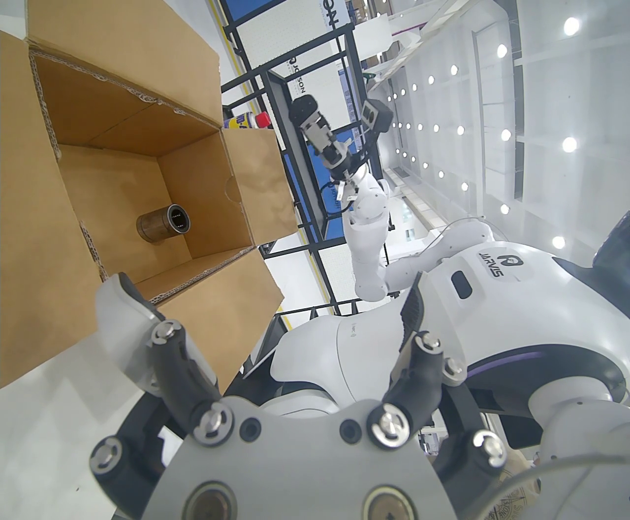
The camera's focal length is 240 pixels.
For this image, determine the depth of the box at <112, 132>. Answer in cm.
About 31.5 centimeters.
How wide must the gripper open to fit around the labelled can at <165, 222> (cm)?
About 4.7 centimeters.
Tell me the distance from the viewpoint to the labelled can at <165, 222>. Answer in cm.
About 37.7 centimeters.
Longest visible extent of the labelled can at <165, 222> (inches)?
About 3.3 inches.
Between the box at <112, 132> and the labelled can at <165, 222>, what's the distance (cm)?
About 14.1 centimeters.
